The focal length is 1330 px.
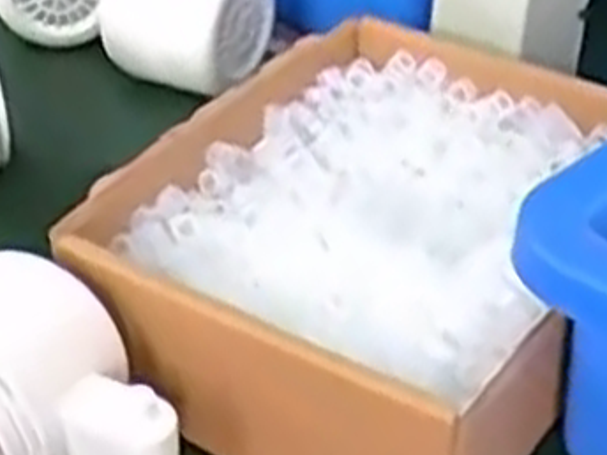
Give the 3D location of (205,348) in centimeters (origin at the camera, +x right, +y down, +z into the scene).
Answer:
(-2.6, 3.2, 35.1)

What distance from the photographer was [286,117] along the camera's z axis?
44.4cm

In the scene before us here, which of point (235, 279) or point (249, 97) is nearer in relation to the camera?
point (235, 279)

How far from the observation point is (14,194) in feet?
1.633

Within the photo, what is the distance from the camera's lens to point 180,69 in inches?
20.80

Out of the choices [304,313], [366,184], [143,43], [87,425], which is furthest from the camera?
[143,43]

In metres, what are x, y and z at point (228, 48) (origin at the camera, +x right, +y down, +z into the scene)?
(-0.030, -0.071, 0.525)

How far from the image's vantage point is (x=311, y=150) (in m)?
0.439

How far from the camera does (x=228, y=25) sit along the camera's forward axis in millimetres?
518

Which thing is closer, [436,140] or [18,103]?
[436,140]

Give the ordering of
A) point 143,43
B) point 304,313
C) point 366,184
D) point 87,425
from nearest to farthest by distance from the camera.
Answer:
1. point 87,425
2. point 304,313
3. point 366,184
4. point 143,43

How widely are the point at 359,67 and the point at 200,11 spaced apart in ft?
0.247

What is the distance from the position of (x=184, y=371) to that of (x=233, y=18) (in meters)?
0.198

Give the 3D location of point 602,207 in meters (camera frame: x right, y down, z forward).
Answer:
(0.074, -0.005, 0.335)

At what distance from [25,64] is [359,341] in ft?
0.909

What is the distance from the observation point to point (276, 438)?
35.3 cm

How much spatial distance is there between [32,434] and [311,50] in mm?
187

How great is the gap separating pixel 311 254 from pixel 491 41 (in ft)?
0.410

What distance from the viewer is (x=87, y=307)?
35.4 cm

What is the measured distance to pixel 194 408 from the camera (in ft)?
1.209

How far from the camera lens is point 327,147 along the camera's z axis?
17.49 inches

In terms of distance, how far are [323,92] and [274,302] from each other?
0.108 metres

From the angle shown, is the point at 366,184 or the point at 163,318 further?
the point at 366,184
